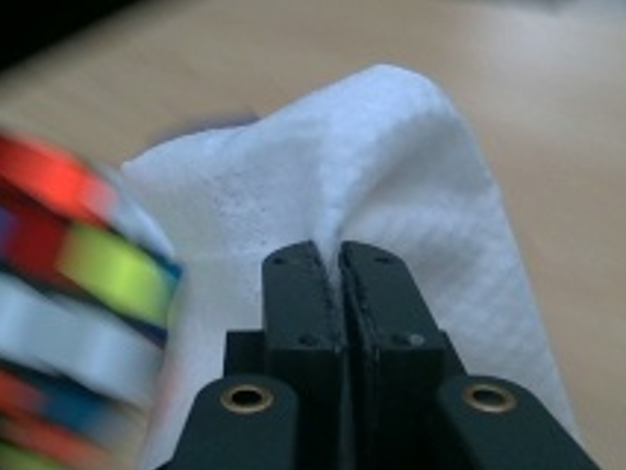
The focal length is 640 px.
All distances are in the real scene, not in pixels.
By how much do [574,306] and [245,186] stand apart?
0.18m

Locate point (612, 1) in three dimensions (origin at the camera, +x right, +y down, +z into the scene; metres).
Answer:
(0.903, -0.706, 2.011)

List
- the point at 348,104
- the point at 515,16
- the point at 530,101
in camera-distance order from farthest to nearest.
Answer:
1. the point at 515,16
2. the point at 530,101
3. the point at 348,104

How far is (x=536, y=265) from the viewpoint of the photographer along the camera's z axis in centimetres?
28.9

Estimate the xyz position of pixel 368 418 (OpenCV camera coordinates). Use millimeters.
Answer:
(7, 22, 76)

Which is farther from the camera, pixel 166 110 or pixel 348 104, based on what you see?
pixel 166 110

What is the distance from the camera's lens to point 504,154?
0.36 meters

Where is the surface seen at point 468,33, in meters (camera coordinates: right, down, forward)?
(0.112, -0.146, 0.476)

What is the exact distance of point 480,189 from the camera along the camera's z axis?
0.458 ft

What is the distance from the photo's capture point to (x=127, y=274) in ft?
0.48

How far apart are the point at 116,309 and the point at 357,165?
0.07 meters

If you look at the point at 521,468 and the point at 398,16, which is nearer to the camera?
the point at 521,468

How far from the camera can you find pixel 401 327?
0.259 feet

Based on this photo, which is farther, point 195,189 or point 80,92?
point 80,92

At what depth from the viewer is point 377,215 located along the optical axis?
0.415 feet

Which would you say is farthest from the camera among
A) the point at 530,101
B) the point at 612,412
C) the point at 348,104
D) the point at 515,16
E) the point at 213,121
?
the point at 515,16

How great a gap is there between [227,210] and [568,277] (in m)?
0.19

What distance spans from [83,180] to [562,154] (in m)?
0.28

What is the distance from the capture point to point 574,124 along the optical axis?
369 mm

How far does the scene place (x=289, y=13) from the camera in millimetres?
552

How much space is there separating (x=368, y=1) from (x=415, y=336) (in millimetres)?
515

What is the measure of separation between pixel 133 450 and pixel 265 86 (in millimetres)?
289

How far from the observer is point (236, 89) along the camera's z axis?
1.503ft
